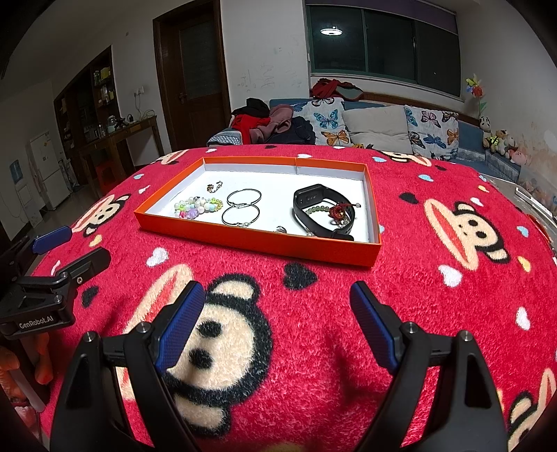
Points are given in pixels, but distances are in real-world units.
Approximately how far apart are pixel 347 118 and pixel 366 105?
0.820ft

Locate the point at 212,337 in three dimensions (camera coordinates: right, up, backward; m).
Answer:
(-0.051, -0.084, -0.141)

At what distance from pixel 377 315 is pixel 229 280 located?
14.1 centimetres

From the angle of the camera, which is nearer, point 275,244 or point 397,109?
point 275,244

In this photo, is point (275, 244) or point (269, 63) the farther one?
point (269, 63)

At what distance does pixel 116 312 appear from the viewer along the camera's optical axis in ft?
0.502

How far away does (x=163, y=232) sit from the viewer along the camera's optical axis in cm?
24.5

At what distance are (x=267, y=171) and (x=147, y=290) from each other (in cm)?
26.7

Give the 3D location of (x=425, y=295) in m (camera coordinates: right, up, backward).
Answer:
(0.134, -0.063, -0.154)

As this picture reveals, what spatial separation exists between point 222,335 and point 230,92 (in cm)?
222.4

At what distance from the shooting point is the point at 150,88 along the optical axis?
5.824 ft

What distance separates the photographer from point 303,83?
1668 mm

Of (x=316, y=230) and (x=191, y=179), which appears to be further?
(x=191, y=179)

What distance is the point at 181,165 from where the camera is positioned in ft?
1.545

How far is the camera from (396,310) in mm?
148

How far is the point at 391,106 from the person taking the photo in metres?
1.410

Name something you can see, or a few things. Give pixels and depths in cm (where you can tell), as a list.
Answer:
- small ring [280, 229]
- orange tray [251, 243]: 20.7 cm

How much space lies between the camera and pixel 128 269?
20.0 centimetres
